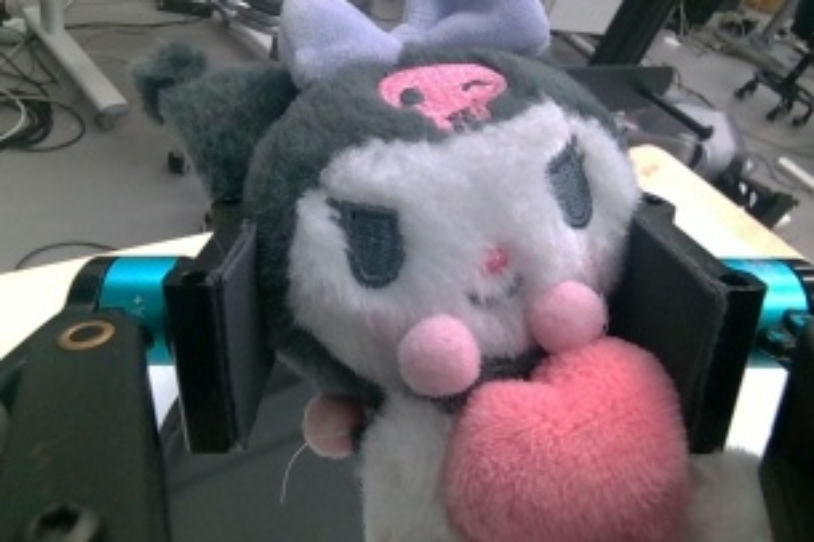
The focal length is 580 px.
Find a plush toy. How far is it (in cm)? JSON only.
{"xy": [417, 156], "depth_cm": 8.3}
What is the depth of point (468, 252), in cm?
8.1
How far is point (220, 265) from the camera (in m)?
0.079
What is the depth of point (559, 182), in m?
0.083
